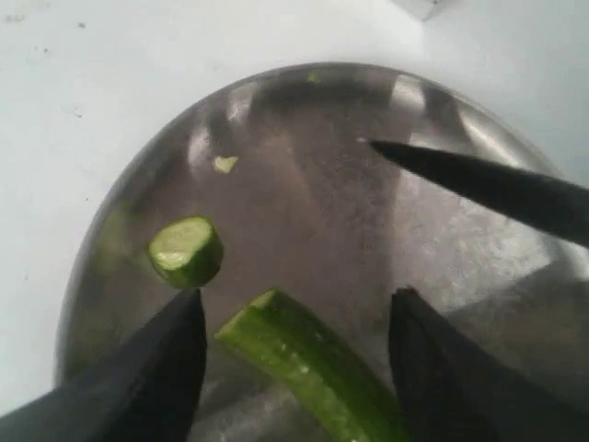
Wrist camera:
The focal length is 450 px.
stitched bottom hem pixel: stitched bottom hem not visible
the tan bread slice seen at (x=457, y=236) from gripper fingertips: not in frame
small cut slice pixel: (x=186, y=251)
